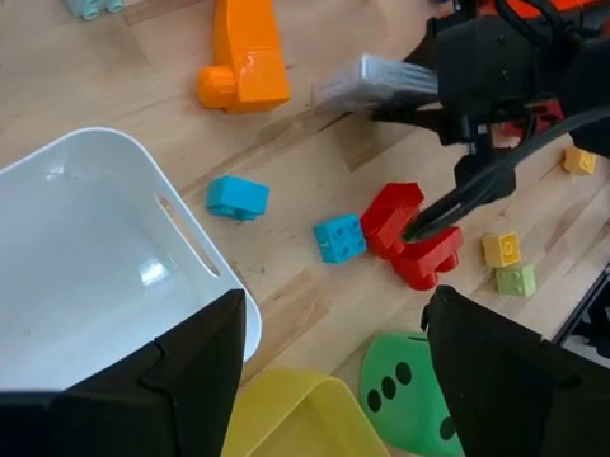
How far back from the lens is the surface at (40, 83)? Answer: about 9.4 inches
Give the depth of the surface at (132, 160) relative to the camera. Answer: about 7.9 inches
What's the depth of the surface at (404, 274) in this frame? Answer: about 14.5 inches
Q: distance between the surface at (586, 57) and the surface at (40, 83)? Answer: about 11.5 inches
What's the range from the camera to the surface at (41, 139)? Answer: about 9.3 inches
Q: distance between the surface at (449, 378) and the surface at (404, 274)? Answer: about 11.1 inches
